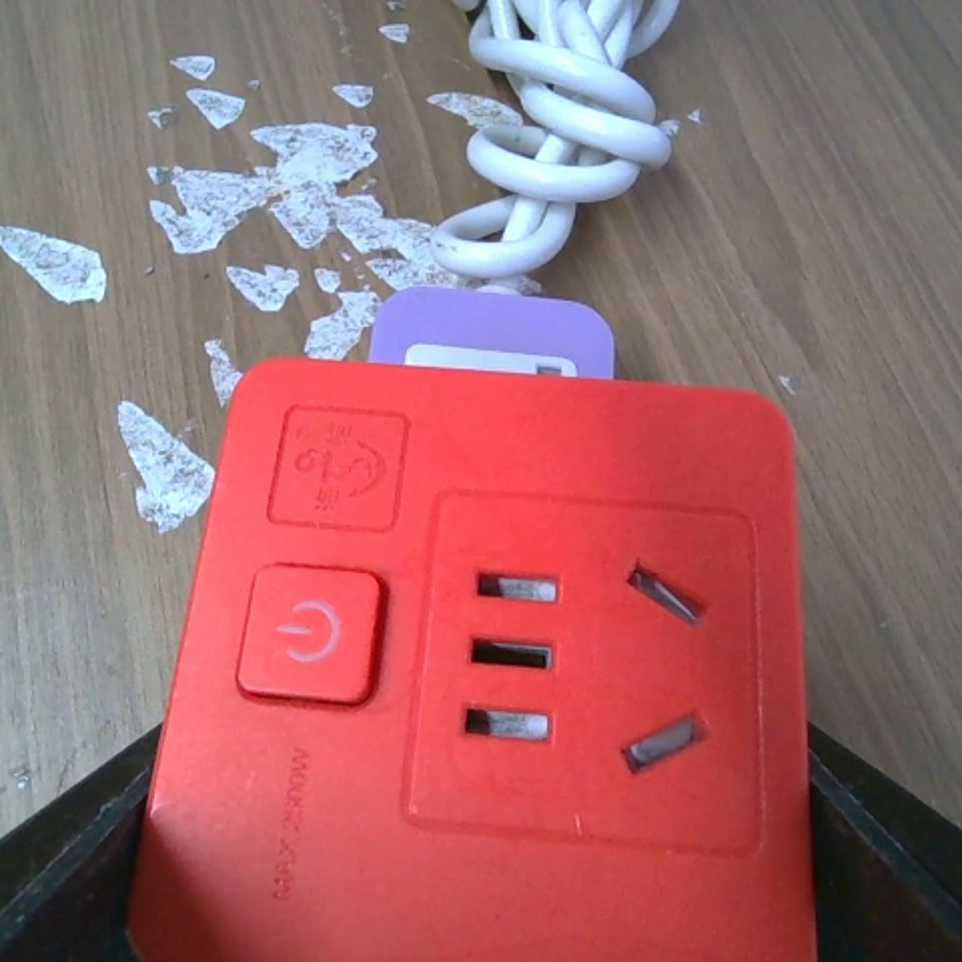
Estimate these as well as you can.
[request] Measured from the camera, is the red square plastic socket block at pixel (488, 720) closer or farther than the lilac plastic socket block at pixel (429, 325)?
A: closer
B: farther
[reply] A
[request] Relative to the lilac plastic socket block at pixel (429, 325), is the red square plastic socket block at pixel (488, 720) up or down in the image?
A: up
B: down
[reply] B
